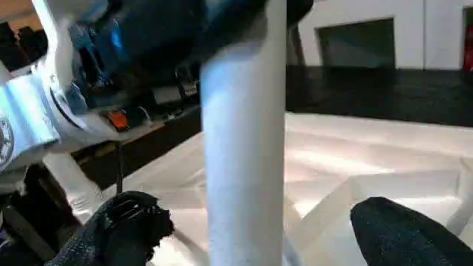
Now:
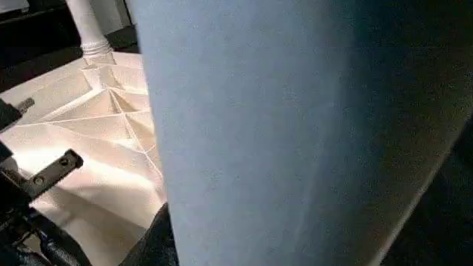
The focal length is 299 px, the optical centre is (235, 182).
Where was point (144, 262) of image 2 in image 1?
on the gripper
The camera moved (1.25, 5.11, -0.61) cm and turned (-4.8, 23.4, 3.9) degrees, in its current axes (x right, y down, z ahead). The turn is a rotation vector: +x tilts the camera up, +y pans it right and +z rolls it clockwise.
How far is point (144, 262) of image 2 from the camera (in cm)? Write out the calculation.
Match in image 1: it moves with the camera, so can't triangulate
Depth ≈ 7.5 cm
